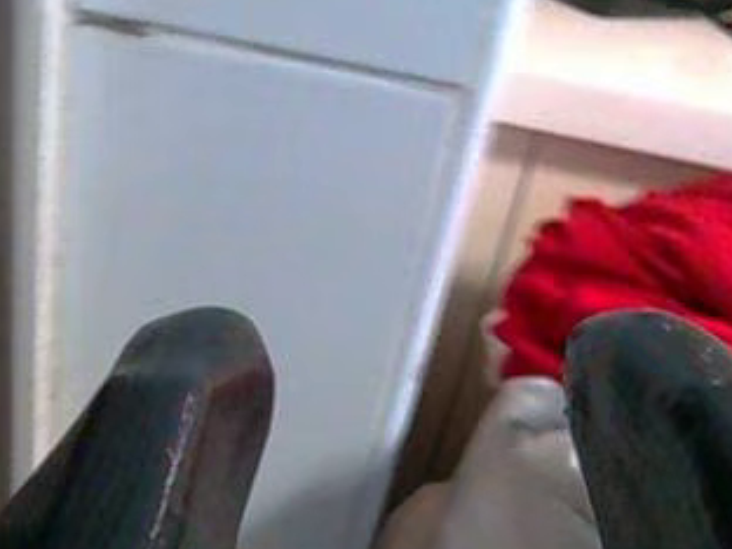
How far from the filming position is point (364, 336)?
0.34 metres

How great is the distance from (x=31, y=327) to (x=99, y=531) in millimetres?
273

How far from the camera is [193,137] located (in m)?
0.29

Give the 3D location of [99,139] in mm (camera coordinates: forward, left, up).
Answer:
(295, 83, 42)

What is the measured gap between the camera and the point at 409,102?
0.29 m

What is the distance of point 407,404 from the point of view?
14.24 inches

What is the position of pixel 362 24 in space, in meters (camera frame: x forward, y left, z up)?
(0.277, 0.001, 0.073)

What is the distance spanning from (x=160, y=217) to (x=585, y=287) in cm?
15.7

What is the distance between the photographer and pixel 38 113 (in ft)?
0.92

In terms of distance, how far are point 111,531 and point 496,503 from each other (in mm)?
294

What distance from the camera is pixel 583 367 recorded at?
0.330ft

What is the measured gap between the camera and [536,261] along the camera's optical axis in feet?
1.20

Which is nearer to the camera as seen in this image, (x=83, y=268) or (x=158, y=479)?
(x=158, y=479)

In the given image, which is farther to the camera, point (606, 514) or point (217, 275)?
point (217, 275)

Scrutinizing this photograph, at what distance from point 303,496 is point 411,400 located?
0.06 meters

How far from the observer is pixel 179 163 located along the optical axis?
0.30 m

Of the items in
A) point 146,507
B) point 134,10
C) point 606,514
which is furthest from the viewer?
point 134,10

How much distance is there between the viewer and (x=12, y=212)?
297 mm

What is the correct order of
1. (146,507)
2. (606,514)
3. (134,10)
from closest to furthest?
(146,507) < (606,514) < (134,10)

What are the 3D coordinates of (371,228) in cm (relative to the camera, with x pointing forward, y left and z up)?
(31.5, -0.2, 1.5)

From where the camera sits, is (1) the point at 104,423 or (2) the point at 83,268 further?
(2) the point at 83,268

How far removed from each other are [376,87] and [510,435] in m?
0.14

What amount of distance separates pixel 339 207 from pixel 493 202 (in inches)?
10.68
